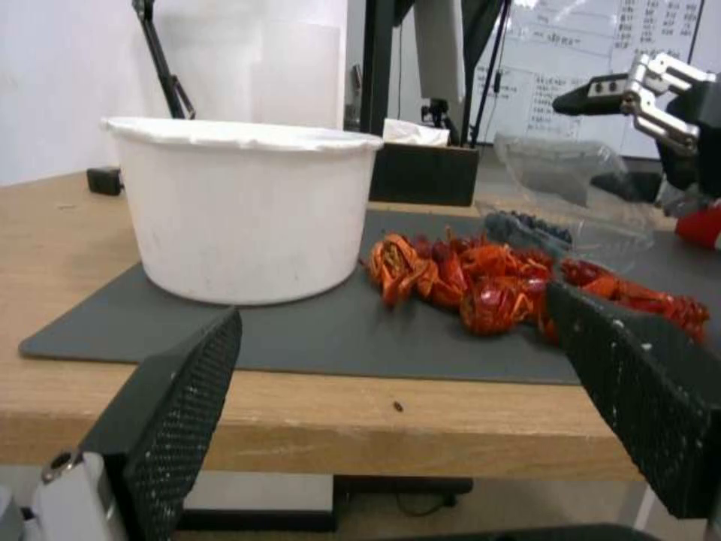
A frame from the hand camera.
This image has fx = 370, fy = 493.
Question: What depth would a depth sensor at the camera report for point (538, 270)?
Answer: Depth: 28.1 centimetres.

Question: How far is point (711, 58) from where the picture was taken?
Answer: Looks like 244.7 centimetres.

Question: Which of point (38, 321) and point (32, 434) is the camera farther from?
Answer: My answer is point (38, 321).

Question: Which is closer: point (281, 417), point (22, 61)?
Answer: The nearer one is point (281, 417).

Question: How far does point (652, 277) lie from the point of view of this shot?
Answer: Point (652, 277) sits about 36.4 centimetres away.

